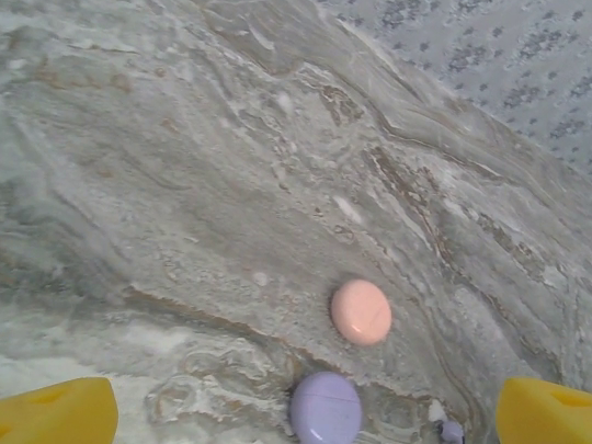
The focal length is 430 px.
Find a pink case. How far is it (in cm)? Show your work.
Position in the image: (362, 311)
Edge pixels: (346, 283), (376, 342)
Span in pixels = √((376 − 346)² + (342 − 283)²) = 66 px
True span ≈ 4.7 cm
Distance = focal length × true span / span in pixels = 430 × 4.7 / 66 = 30.6 cm
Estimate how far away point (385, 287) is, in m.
0.362
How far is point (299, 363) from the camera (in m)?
0.290
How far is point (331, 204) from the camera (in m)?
0.366
